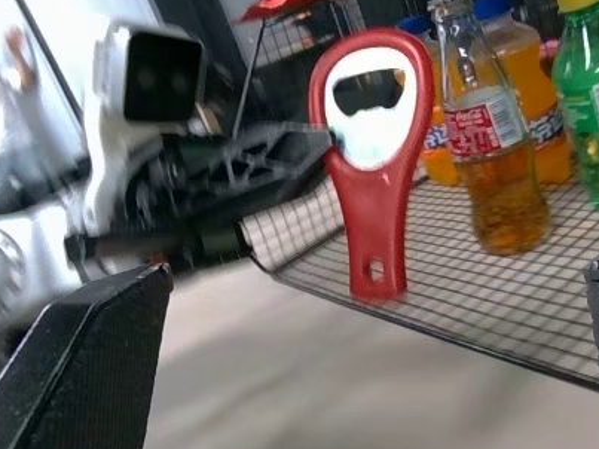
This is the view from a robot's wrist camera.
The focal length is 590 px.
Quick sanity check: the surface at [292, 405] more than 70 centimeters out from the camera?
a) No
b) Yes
a) No
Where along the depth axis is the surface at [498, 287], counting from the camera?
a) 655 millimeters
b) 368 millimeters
b) 368 millimeters
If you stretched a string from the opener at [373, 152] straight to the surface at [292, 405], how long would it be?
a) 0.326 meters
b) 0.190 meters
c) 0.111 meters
b) 0.190 meters
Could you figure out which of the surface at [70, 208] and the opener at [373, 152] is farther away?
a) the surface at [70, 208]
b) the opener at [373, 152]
a) the surface at [70, 208]
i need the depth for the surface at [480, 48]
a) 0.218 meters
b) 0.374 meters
b) 0.374 meters
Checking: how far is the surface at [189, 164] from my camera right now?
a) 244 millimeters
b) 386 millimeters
a) 244 millimeters
